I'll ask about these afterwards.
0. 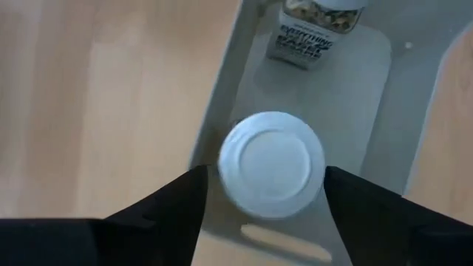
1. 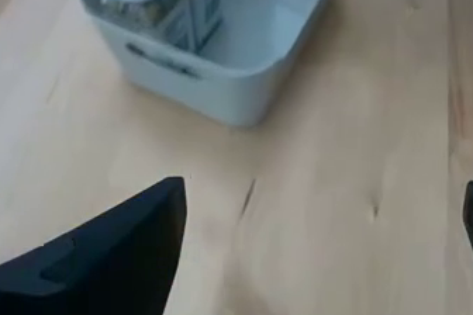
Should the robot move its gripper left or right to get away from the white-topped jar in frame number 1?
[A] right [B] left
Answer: A
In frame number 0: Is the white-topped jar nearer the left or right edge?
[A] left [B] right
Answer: B
